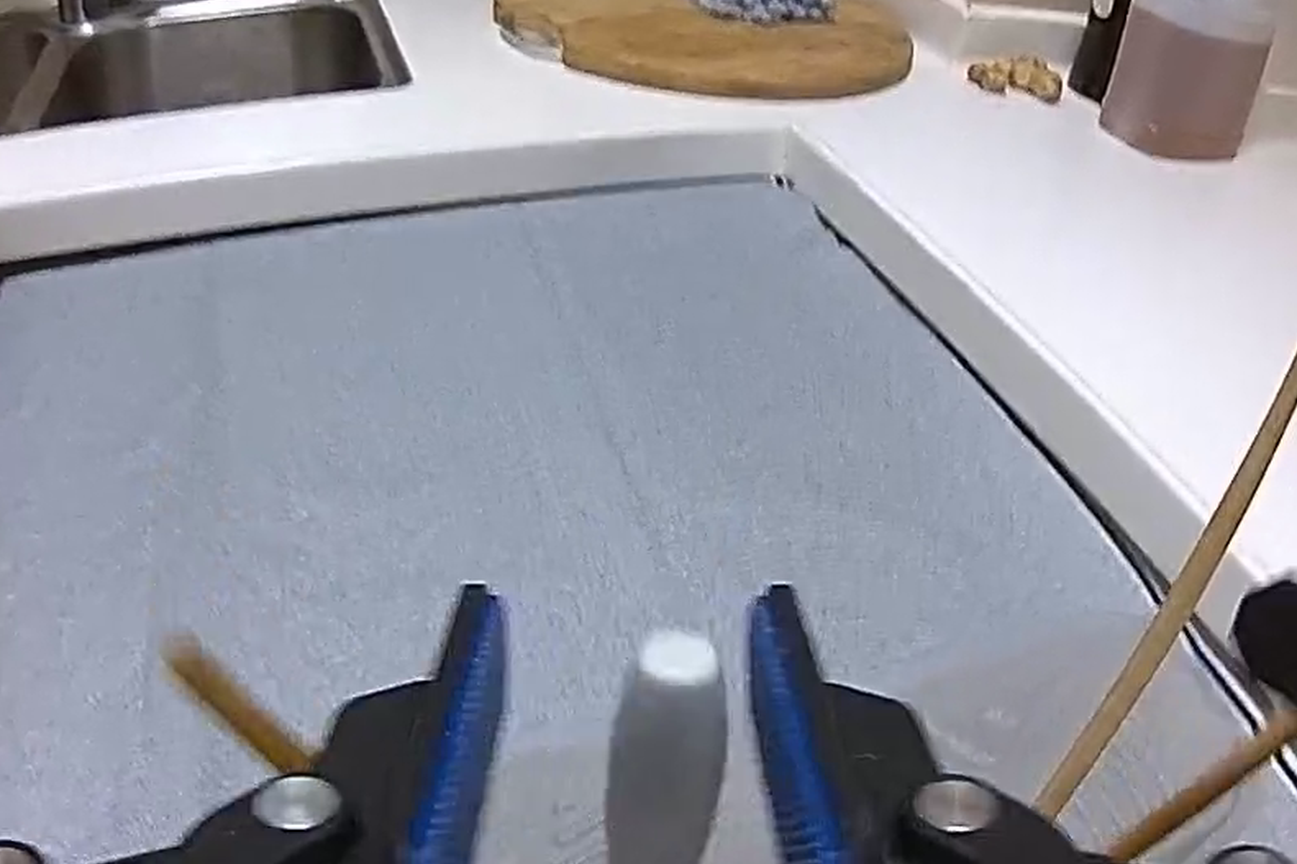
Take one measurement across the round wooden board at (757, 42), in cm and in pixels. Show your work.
Physical size ≈ 33.5 cm
Edge pixels: (493, 10), (910, 61)
Size in the image = √((910 − 493)² + (61 − 10)²) = 420 px
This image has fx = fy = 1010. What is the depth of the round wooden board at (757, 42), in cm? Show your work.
Distance = focal length × physical size ÷ size in the image = 1010 × 33.5 ÷ 420 = 80.6 cm
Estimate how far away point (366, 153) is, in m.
0.58
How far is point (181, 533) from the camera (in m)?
0.38
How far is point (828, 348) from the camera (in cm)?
52.3
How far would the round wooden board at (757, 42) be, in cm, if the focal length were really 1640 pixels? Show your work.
Distance = focal length × physical size ÷ size in the image = 1640 × 33.5 ÷ 420 = 130.8 cm
